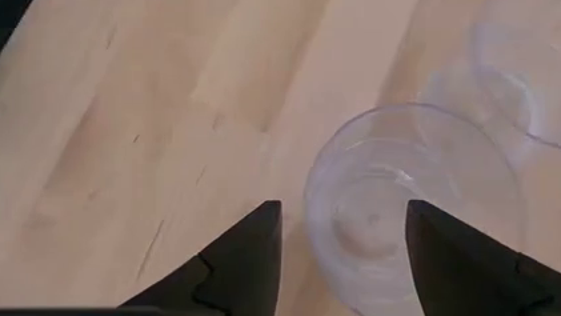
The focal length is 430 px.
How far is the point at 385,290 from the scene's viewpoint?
210mm

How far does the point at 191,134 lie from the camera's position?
0.23 metres

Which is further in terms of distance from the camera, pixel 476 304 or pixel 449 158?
pixel 449 158

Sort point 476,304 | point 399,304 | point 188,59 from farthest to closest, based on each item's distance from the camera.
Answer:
point 188,59 → point 399,304 → point 476,304

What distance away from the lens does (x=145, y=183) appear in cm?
22.2

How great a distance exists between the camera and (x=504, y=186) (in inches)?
8.57

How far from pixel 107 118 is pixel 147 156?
0.03m

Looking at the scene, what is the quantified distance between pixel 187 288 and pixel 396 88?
189 millimetres

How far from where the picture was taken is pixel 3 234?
0.22m

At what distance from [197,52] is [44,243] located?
12.1cm

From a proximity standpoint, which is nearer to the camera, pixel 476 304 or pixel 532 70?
pixel 476 304

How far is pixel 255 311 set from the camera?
77mm

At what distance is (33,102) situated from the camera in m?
0.23

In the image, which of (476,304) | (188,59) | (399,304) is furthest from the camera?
(188,59)

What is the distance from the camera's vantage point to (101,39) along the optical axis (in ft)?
0.78

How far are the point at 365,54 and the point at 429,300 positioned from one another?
0.17 m

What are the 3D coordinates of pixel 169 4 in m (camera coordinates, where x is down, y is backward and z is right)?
(-0.084, -0.240, -0.060)

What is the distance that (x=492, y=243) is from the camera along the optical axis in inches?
3.12

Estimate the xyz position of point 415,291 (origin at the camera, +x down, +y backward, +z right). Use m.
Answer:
(0.065, -0.210, 0.066)

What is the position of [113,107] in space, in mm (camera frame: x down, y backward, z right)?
(-26, -230, -86)

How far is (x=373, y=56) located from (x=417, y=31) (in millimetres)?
30

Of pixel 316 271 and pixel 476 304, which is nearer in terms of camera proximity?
pixel 476 304

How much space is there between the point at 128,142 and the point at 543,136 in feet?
0.71
